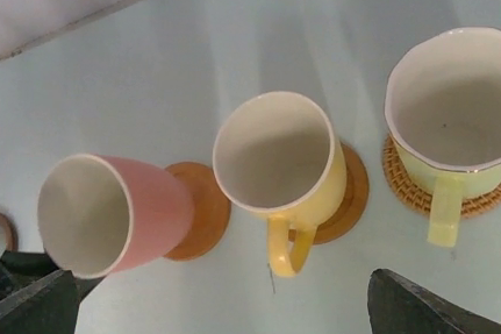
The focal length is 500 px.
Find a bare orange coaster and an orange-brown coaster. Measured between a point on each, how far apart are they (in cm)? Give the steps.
Bare orange coaster: pixel (210, 219), depth ~ 43.8 cm
Orange-brown coaster: pixel (341, 222), depth ~ 39.5 cm
Offset across the image ~ 10.4 cm
Depth offset = 43.8 - 39.5 = 4.3 cm
Distance = sqrt(offset across the image**2 + depth offset**2) = sqrt(10.4**2 + 4.3**2) = 11.3 cm
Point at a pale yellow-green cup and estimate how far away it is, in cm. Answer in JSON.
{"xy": [467, 100], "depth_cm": 32.9}
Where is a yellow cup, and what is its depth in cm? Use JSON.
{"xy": [279, 164], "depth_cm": 38.8}
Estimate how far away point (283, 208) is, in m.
0.303
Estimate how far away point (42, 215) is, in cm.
34.7
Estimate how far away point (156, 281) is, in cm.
45.3
